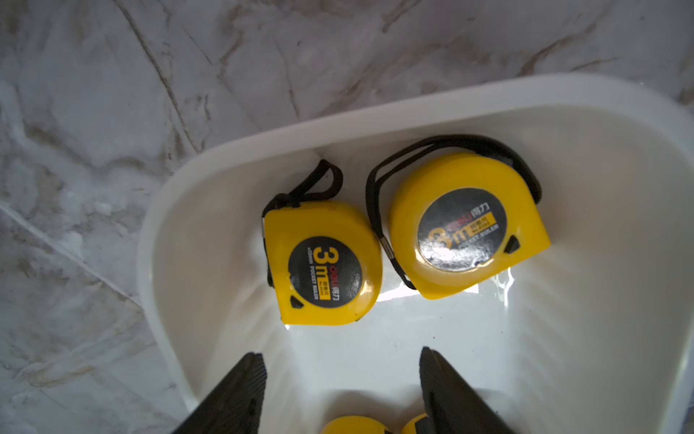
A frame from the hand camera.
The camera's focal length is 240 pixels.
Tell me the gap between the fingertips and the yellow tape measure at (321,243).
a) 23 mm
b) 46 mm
b) 46 mm

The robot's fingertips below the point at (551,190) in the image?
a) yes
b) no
a) yes

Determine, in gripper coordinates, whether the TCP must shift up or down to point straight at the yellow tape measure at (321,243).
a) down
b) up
b) up

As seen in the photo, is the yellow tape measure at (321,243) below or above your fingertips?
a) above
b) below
a) above

